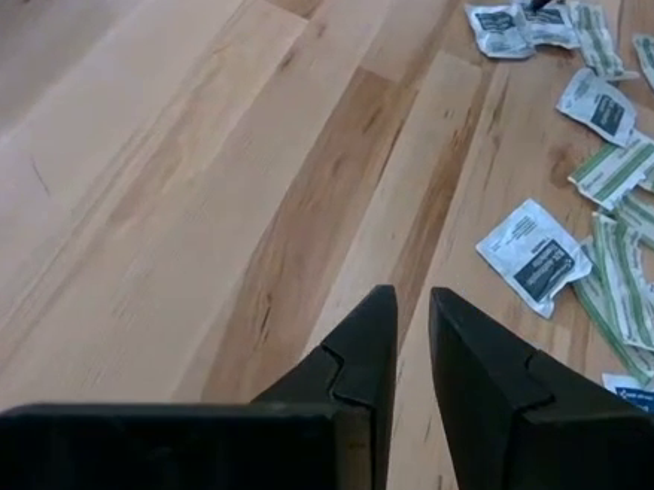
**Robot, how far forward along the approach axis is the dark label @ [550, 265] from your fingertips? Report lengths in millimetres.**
159

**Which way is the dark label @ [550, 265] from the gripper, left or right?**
right

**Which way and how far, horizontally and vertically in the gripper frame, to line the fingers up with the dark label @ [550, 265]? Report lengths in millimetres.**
92 to the right, 57 down

